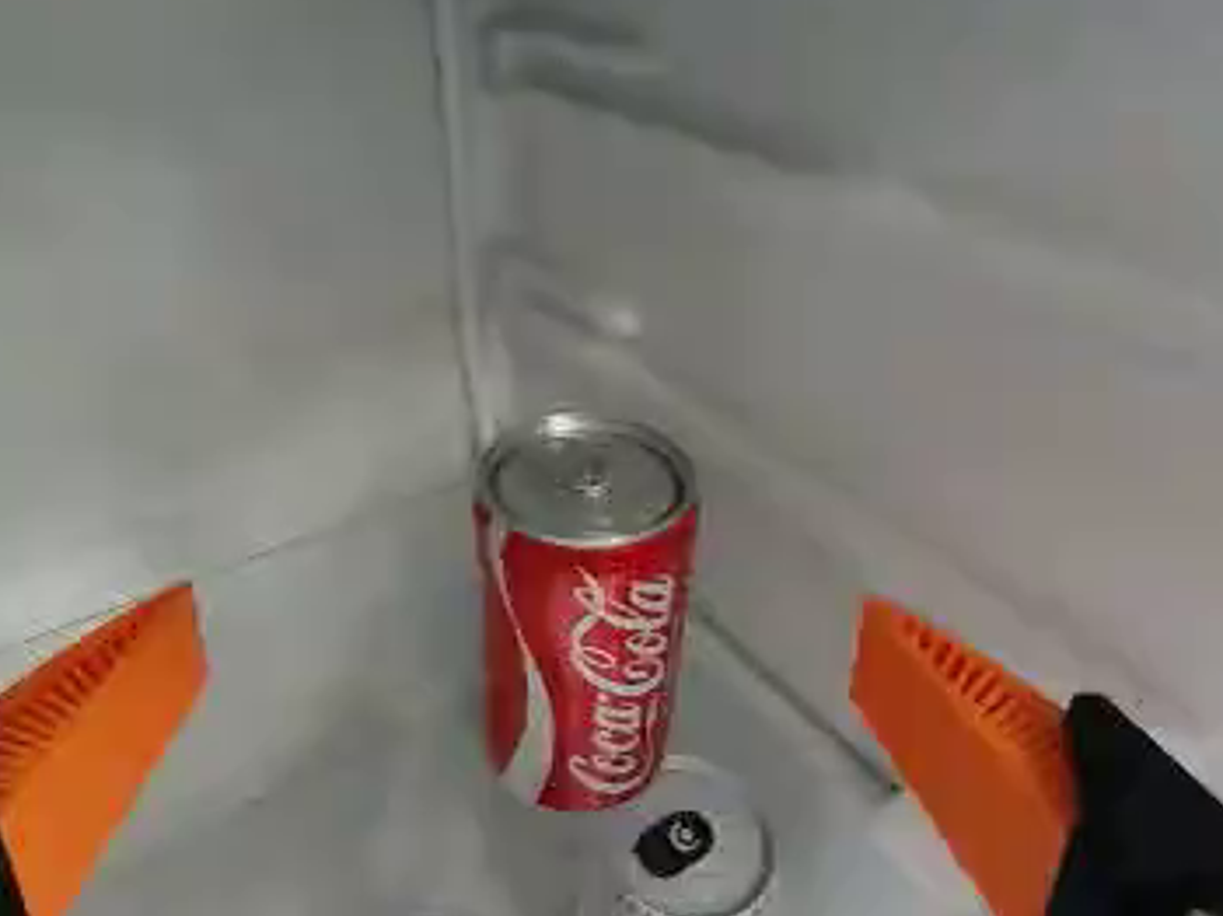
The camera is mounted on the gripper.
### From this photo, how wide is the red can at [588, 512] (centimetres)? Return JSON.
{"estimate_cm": 4.9}

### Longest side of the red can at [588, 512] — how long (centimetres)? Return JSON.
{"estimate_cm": 11.2}

